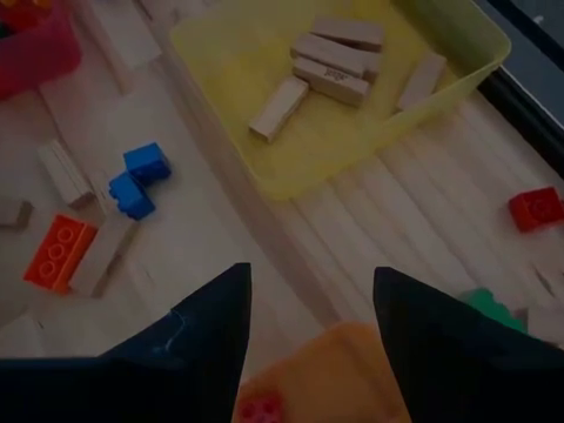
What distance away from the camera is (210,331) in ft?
0.219

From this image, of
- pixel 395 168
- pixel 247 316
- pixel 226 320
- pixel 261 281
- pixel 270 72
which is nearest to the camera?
pixel 226 320

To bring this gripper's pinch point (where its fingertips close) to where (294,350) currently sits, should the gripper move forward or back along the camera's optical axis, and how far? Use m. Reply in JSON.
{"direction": "forward", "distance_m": 0.208}

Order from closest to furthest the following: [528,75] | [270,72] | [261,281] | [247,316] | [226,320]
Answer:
[226,320] < [247,316] < [261,281] < [270,72] < [528,75]

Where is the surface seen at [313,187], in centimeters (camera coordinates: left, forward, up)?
(-2.9, 36.3, 2.3)

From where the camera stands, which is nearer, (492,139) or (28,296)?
(28,296)

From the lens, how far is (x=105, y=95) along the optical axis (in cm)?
40.4

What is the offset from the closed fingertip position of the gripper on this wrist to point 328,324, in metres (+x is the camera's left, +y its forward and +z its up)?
(-0.029, 0.214, -0.077)

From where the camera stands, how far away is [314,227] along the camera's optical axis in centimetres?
35.1

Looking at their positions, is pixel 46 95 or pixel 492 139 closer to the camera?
pixel 492 139

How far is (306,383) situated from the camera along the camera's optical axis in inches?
12.14

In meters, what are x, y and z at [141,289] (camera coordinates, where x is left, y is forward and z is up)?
(0.125, 0.337, -0.069)

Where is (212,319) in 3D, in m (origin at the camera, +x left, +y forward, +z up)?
(0.013, 0.071, -0.020)

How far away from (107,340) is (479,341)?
0.330m

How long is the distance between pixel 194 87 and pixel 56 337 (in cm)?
27.3

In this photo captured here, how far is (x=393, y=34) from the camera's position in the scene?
0.416m

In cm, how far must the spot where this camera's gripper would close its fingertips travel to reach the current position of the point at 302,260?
23.4

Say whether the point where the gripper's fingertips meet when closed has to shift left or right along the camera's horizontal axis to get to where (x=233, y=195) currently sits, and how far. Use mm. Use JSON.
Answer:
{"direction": "left", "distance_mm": 57}

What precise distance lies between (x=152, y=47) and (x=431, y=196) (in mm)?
337

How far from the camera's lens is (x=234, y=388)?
0.280 feet

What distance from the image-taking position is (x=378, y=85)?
1.299 ft

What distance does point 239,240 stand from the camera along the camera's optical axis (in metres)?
0.349

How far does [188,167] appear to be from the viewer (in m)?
0.374

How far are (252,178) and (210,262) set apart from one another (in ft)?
0.293

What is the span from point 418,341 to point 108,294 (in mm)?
319

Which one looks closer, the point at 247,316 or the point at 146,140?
the point at 247,316

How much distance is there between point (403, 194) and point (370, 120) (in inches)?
3.29
